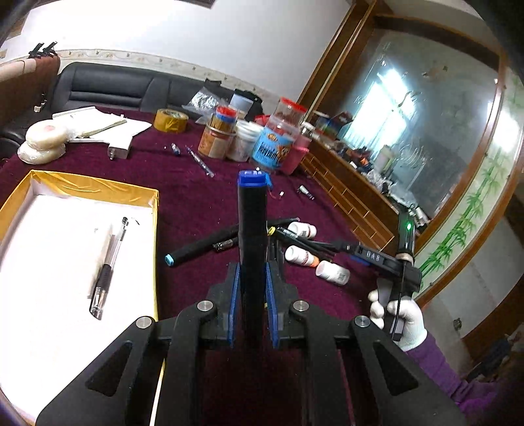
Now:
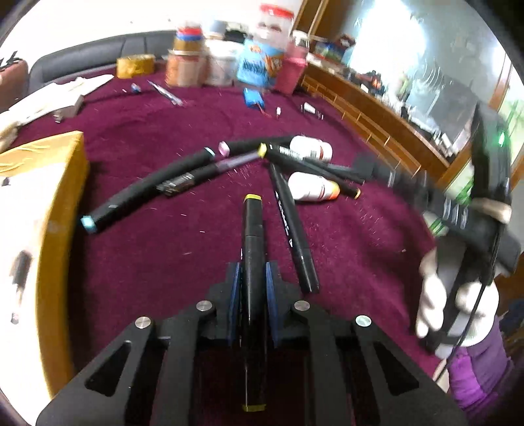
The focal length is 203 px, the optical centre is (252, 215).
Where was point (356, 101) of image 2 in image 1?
[344, 177]
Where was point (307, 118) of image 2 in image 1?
[301, 200]
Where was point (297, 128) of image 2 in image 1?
[294, 210]
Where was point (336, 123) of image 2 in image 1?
[322, 205]
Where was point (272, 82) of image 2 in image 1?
[279, 165]
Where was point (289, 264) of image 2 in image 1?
hidden
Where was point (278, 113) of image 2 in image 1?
[281, 195]
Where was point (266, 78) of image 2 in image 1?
[275, 162]
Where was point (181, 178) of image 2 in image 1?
[226, 241]
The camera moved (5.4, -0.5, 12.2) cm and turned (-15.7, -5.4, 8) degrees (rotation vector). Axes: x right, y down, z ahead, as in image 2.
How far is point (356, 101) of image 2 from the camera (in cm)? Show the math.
Match in image 1: (344, 177)
Lens distortion: too large to triangulate
Depth by eye ≈ 83.7 cm
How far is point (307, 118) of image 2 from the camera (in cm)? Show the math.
Match in image 1: (301, 200)
Lens distortion: too large to triangulate
Depth by eye ≈ 39.4 cm
